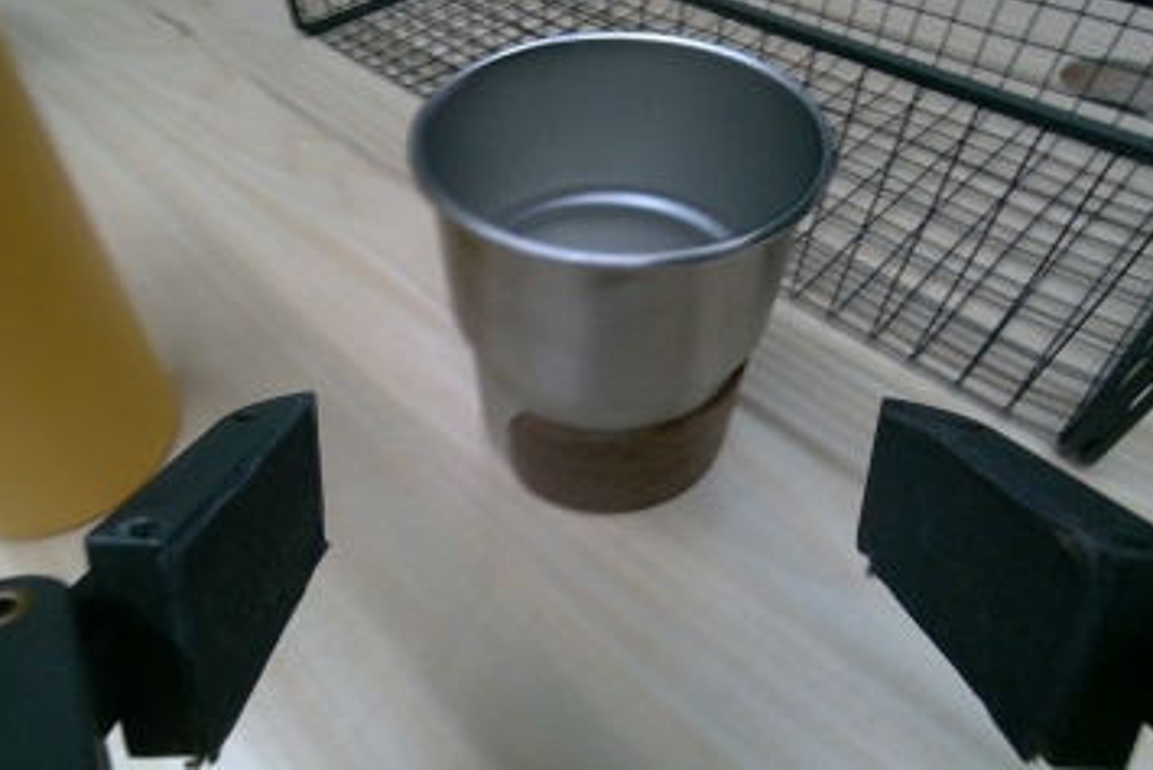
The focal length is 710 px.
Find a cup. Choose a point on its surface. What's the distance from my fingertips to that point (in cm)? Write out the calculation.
Where the fingertips would meet: pixel (578, 421), depth ≈ 11.2 cm
Cup: pixel (621, 154), depth ≈ 17.0 cm
Ahead = object depth − fingertip depth = 17.0 − 11.2 = 5.8 cm
Right of the fingertips ≈ 1.5 cm
Down from the fingertips ≈ -6.1 cm
Straight-line distance = √(ahead² + right² + down²) = √(5.8² + 1.5² + (-6.1)²) = 8.5 cm
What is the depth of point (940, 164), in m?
0.260
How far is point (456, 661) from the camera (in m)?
0.152
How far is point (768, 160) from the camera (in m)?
0.149
